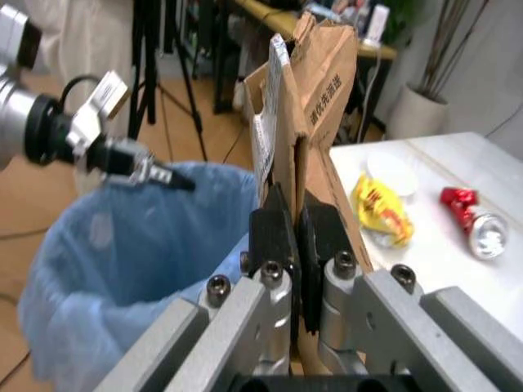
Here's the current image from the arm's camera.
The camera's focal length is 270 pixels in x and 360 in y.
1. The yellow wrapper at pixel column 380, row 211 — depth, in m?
about 0.388 m
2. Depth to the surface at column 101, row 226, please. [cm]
about 31.5 cm
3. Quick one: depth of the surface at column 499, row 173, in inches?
about 26.0 in
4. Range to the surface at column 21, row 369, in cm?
about 81.6 cm
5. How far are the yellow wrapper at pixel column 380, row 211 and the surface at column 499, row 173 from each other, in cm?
about 50.8 cm
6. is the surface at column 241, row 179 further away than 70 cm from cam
nope
